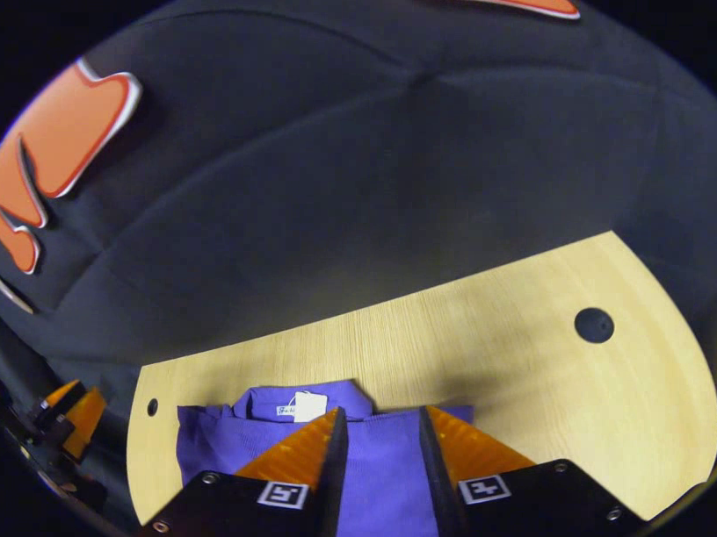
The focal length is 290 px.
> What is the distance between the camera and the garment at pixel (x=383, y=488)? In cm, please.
About 19.8 cm.
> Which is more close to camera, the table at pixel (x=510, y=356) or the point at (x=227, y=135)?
The point at (x=227, y=135).
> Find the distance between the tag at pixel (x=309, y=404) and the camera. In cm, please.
About 31.0 cm.
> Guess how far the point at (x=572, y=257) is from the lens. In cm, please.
About 32.7 cm.
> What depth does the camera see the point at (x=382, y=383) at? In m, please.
About 0.307 m.
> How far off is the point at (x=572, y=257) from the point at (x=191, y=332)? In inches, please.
About 23.8 in.
